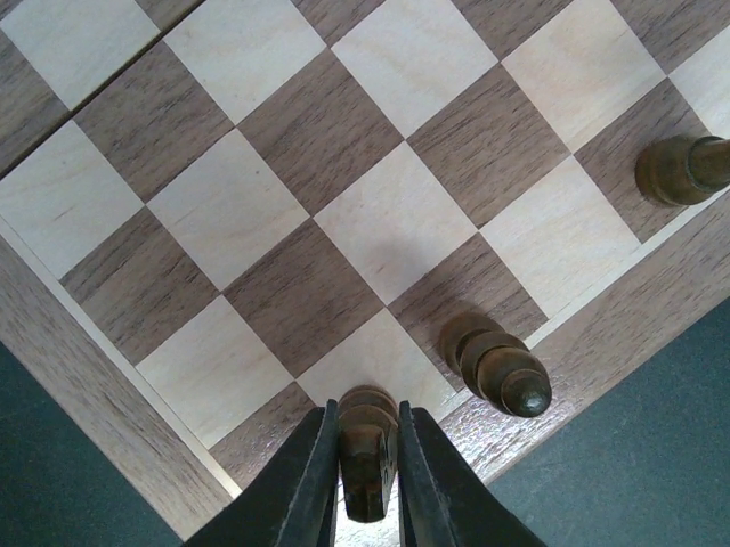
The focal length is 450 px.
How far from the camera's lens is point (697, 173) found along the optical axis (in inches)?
3.84

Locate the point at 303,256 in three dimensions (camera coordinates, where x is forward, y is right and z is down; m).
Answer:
(0.115, -0.016, -0.005)

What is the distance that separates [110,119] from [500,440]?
131 millimetres

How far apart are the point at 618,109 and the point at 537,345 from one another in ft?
0.208

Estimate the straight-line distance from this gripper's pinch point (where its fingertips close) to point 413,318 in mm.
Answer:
32

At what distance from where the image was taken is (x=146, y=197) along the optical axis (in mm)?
114

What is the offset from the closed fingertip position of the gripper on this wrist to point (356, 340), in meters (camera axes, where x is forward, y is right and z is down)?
(0.021, -0.003, -0.017)

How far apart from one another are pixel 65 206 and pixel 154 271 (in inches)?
1.11

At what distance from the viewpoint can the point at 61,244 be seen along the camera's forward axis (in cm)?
11.5

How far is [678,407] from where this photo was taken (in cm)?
14.2

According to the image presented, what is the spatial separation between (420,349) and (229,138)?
0.072 meters

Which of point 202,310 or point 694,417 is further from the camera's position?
point 694,417

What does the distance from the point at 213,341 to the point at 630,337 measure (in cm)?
10.9

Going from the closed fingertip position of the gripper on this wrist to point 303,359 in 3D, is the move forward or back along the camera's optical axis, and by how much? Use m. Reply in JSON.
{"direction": "forward", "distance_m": 0.021}

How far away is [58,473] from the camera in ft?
0.473

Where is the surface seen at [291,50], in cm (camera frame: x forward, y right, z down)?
(11.1, -1.9, -5.6)

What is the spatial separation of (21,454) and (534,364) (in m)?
0.162

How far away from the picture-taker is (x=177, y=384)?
0.117 meters

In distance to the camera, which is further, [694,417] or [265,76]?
[694,417]

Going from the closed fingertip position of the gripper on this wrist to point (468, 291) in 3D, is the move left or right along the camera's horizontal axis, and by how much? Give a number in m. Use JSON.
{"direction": "right", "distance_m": 0.025}

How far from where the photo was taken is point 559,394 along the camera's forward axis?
0.385 feet

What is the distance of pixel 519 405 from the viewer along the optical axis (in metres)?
0.075

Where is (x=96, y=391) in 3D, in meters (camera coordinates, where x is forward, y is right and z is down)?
(0.117, -0.071, 0.030)

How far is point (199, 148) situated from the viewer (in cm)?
11.3

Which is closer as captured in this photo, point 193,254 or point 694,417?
point 193,254
